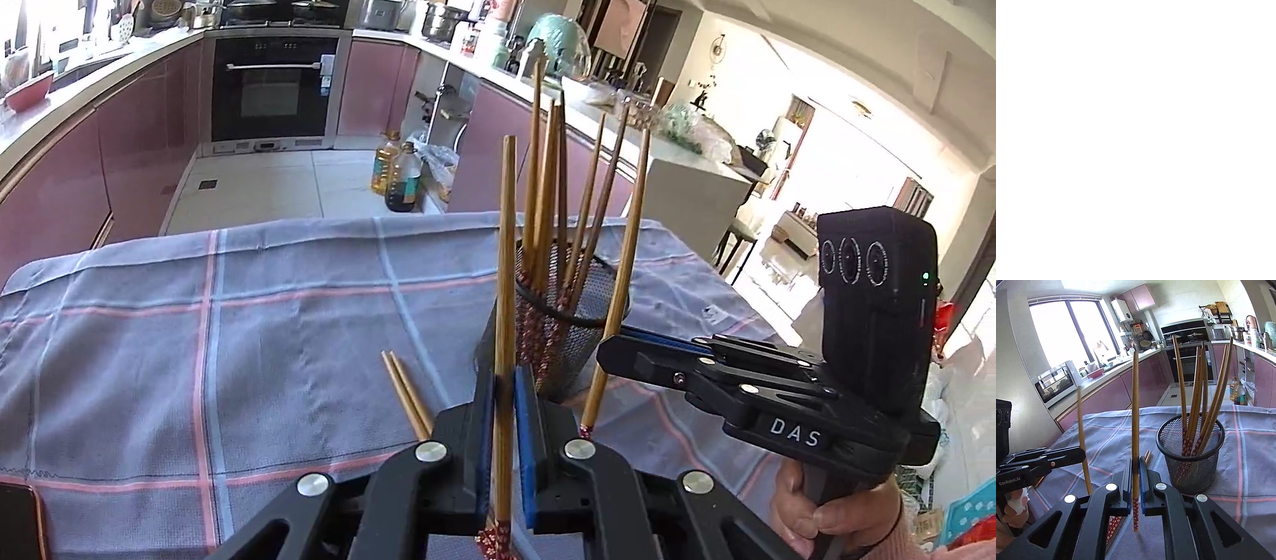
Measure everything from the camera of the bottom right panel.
Could you estimate how much farther the spot at (x=1057, y=492) is from the camera than the spot at (x=1175, y=443)? [centimeters] -> 5.3
What is the distance between the spot at (x=1079, y=380) and the spot at (x=1146, y=360), measured point to point? [centimeters] -> 101.8
Give me the depth of the spot at (x=1226, y=462). [centimeters] -> 18.2
For this image, is the camera closer to the spot at (x=1147, y=482) or not, when compared with the spot at (x=1146, y=360)? (Y/N) -> Y.
the spot at (x=1226, y=499) further from lens than the spot at (x=1079, y=380)
(Y/N) -> N.
Judging from the image, how far is the spot at (x=1057, y=492) from the spot at (x=1226, y=499)? [centimeters] -> 34.7
